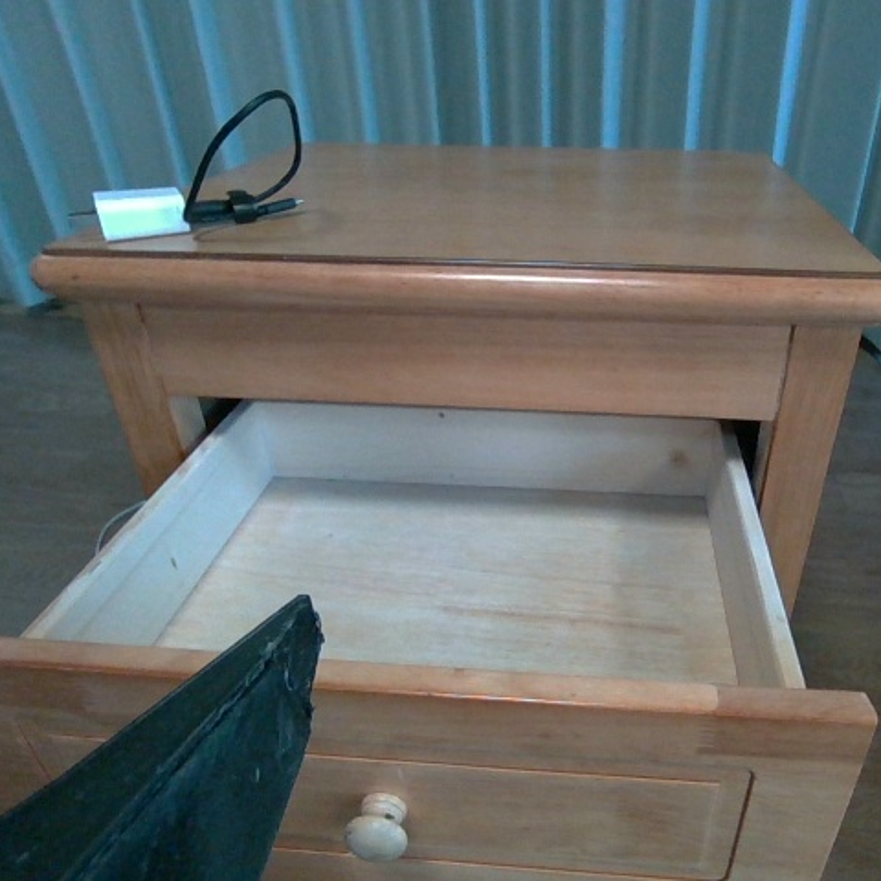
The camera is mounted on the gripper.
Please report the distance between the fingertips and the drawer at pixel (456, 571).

37.7 cm

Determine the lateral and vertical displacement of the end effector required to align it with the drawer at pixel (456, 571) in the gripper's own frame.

left by 6.7 cm and down by 23.2 cm

